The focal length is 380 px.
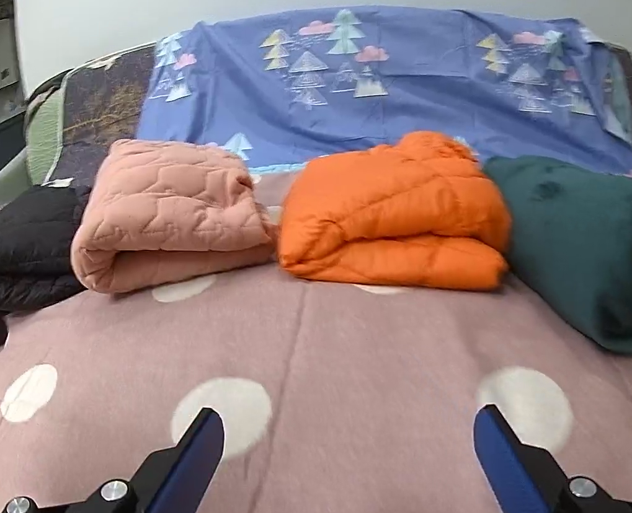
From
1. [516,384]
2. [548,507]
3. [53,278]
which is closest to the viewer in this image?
[548,507]

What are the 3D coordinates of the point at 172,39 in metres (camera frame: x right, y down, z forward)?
(-0.489, -0.741, 1.068)

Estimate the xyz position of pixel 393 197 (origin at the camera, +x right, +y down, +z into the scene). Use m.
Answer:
(0.071, -0.056, 0.348)

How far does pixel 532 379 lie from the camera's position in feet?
0.741

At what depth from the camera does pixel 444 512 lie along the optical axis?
16.0 centimetres

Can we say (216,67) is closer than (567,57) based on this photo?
No

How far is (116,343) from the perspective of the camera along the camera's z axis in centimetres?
31.4

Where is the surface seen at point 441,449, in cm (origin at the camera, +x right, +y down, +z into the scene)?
(7.3, 11.2, 19.4)

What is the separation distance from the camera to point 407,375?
0.248 meters

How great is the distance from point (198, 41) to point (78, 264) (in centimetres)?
99.8

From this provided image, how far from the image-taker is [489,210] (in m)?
0.337

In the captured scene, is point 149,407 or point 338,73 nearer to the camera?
point 149,407

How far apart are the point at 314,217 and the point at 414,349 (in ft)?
0.514

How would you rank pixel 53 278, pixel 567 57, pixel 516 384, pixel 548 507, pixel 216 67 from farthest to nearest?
pixel 216 67, pixel 567 57, pixel 53 278, pixel 516 384, pixel 548 507

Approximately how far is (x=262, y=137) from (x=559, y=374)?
95.8 cm

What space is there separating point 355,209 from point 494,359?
179 millimetres

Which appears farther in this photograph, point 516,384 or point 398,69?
point 398,69

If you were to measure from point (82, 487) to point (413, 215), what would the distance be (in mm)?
350

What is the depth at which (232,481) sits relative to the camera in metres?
0.195

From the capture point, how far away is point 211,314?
0.335 metres

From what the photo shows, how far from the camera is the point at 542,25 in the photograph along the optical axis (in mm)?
819

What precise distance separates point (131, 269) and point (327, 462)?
0.927 ft

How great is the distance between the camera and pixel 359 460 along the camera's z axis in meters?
0.198
